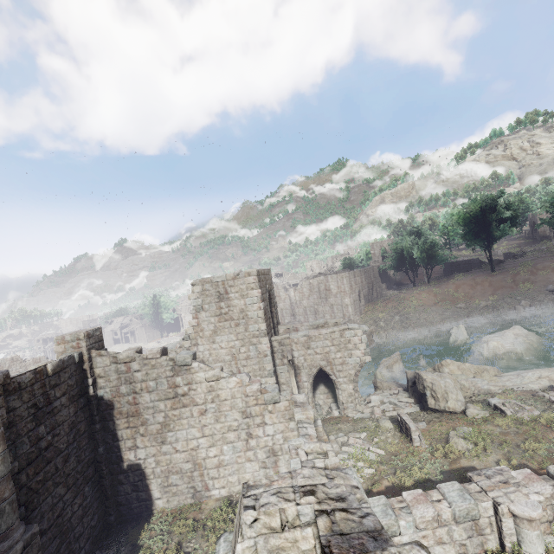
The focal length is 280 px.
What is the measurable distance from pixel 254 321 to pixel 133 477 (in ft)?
30.1

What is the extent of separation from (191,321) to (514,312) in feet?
127

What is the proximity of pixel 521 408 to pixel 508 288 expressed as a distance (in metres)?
33.3

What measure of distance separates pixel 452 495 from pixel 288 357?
875cm

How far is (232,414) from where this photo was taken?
485 inches

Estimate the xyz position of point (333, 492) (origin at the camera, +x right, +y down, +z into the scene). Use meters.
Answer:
(0.69, 2.63, 3.39)

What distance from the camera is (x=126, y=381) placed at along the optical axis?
12234mm

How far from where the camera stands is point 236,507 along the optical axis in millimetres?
11461

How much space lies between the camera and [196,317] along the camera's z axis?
57.2 ft

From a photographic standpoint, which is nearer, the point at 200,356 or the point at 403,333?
the point at 200,356

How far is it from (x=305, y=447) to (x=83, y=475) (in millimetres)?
9432

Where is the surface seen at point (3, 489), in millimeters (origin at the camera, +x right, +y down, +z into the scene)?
(-7418, 5772, 7523)

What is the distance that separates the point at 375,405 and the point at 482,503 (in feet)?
31.4

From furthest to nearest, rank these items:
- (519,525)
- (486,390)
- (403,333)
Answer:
(403,333), (486,390), (519,525)

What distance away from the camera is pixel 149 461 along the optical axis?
12195 mm

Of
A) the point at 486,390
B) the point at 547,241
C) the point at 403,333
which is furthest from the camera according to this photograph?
the point at 547,241

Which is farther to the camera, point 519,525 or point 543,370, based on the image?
point 543,370

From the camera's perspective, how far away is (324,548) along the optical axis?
2.42 meters

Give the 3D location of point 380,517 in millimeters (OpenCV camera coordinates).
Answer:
(2861, 6643, 7660)

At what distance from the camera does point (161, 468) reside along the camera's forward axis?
12.2 m

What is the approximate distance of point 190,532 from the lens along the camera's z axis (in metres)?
10.7

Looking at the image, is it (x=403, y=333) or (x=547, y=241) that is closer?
(x=403, y=333)

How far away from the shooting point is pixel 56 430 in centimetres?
1020
